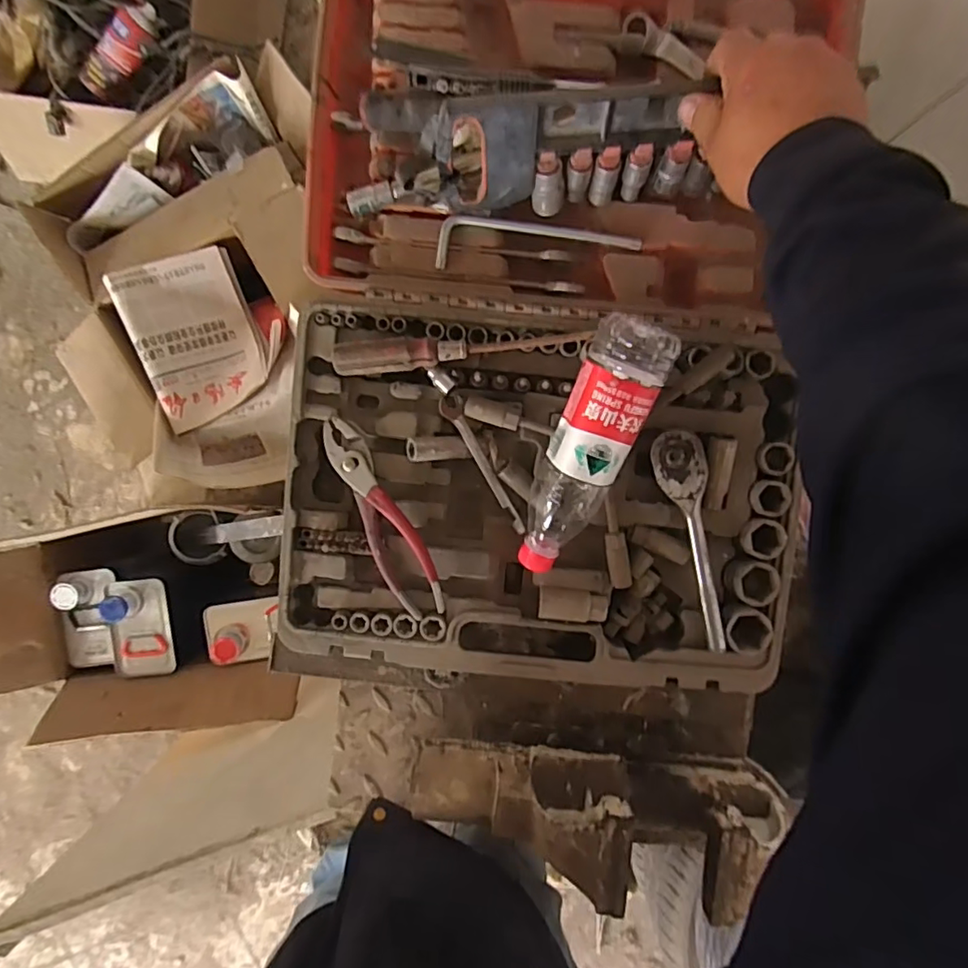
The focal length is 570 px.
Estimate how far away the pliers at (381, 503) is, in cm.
50.3
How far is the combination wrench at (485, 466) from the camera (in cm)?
51.6
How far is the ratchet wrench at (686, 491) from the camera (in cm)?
49.7
